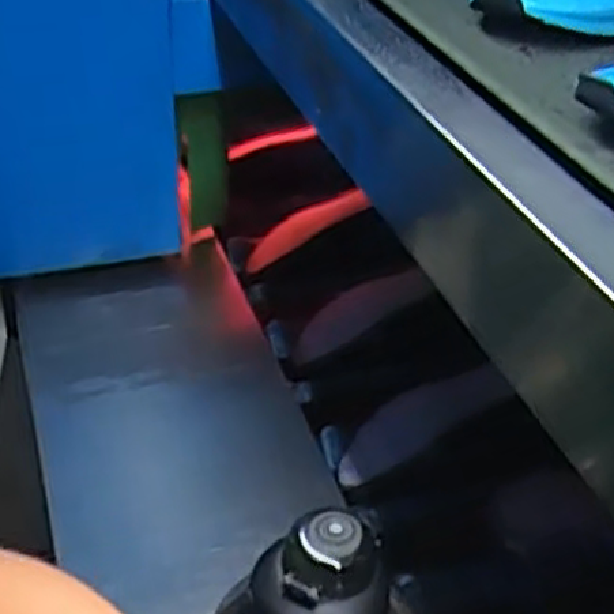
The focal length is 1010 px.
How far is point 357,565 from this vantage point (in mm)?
543

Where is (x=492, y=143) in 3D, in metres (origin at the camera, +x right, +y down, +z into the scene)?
(0.095, -0.083, 0.506)

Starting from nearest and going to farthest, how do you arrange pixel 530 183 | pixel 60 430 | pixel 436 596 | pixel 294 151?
pixel 530 183 → pixel 436 596 → pixel 60 430 → pixel 294 151

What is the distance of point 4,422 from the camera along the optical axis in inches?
42.44

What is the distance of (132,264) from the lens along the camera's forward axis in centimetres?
106.1

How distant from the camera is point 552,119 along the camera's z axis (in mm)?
562

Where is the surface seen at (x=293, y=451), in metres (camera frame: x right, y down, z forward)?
(-0.012, 0.134, 0.950)

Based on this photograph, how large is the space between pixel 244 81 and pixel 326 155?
296mm

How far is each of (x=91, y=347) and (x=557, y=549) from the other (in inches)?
19.08

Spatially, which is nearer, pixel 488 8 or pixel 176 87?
pixel 488 8

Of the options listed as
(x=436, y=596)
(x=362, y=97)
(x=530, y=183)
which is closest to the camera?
(x=530, y=183)

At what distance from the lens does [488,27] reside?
65.8 cm

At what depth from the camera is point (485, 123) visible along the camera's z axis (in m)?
0.531

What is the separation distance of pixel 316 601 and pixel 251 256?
0.670m

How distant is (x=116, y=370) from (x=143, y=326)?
0.071 meters

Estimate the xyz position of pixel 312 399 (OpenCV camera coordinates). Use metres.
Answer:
(0.006, 0.092, 1.016)

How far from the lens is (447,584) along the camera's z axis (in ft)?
2.682

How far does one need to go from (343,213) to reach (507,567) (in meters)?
0.493

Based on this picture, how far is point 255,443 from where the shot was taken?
0.948 metres

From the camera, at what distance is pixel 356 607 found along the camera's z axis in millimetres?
535

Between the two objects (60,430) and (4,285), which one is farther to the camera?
(4,285)

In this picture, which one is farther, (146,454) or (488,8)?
(146,454)

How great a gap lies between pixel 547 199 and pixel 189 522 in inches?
22.13
